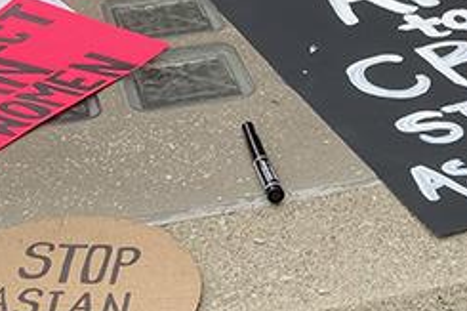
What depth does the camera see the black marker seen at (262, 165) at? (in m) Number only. 1.733
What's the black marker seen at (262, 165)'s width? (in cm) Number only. 1.4
